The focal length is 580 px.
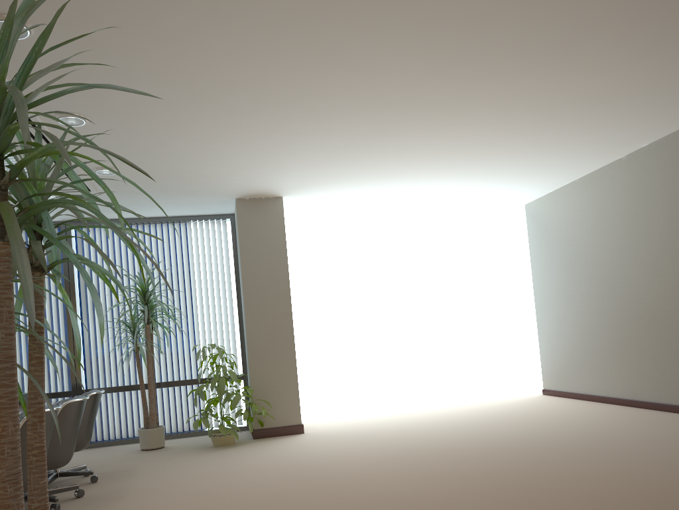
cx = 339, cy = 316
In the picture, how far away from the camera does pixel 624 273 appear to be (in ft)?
23.6

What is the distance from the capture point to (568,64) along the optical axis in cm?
439

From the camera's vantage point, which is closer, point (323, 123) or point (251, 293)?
point (323, 123)

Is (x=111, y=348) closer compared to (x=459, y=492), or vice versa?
(x=459, y=492)

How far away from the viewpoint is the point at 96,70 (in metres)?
3.86

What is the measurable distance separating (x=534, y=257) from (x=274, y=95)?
6001mm

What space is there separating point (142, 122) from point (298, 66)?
152cm

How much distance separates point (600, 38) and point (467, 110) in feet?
4.28

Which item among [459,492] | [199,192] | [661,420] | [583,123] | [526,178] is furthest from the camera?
[526,178]

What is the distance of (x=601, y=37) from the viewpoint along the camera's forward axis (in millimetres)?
4012

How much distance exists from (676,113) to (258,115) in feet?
13.2

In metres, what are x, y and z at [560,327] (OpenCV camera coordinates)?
(3.27, 0.14, 8.66)

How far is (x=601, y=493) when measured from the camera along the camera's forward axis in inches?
149

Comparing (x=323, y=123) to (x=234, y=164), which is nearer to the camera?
(x=323, y=123)

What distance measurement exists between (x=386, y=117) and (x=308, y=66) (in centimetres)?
125

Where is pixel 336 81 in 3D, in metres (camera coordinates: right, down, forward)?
(-0.02, -1.74, 4.33)

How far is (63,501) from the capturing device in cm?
488

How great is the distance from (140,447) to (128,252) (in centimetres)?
270

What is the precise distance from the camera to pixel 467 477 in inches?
177

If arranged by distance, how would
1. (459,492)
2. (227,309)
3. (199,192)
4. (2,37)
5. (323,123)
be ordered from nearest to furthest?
(2,37) → (459,492) → (323,123) → (199,192) → (227,309)

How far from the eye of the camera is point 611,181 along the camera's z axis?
7299mm

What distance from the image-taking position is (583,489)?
3.90 m

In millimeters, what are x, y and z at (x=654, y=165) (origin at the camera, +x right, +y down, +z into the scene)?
(3539, -1703, 6577)
